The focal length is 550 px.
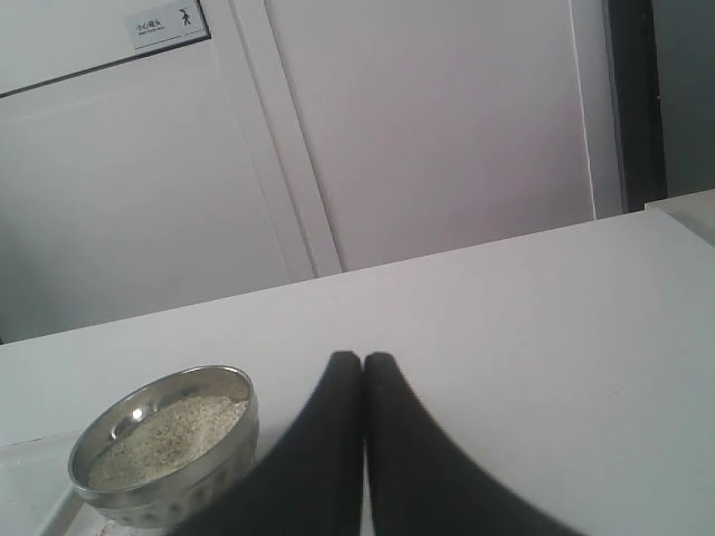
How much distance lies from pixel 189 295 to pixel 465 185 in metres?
0.65

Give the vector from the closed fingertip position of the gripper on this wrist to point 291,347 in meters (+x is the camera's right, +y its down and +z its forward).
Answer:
(-0.074, 0.089, 0.513)

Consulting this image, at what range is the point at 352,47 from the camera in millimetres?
1020

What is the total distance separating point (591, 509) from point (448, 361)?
0.20 meters

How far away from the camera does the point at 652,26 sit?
0.96 metres

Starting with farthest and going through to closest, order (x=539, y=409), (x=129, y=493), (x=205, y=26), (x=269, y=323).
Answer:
(x=205, y=26)
(x=269, y=323)
(x=539, y=409)
(x=129, y=493)

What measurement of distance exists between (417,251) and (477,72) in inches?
14.84

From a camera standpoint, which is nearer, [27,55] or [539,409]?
[539,409]

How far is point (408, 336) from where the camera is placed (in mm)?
595

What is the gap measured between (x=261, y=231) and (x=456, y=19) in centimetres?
56.3

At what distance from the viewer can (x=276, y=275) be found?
3.960ft

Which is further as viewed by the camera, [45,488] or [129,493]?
[45,488]

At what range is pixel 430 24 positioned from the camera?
3.271ft

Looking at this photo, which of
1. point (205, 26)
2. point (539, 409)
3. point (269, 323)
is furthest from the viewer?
point (205, 26)

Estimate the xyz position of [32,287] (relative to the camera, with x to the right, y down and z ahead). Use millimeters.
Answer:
(-735, 102, 1265)

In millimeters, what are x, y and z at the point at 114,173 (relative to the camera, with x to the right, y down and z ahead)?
(-499, -143, 1146)

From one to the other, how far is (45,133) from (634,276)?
110.0 cm

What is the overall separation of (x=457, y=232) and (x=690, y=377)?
0.72m

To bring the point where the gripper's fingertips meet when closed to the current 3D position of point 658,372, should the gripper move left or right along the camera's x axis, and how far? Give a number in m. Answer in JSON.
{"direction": "right", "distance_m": 0.246}

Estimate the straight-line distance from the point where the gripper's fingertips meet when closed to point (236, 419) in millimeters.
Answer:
368

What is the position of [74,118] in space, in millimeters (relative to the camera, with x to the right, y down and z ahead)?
(-564, -248, 1112)

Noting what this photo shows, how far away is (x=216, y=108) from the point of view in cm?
107.9

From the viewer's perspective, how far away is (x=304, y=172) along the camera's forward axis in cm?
111.3

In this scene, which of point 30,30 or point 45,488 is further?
point 30,30

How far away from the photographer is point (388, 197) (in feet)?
3.68

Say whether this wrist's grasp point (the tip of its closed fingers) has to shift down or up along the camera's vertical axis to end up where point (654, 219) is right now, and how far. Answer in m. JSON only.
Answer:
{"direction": "up", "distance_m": 0.063}

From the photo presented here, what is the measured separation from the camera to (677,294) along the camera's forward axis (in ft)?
1.82
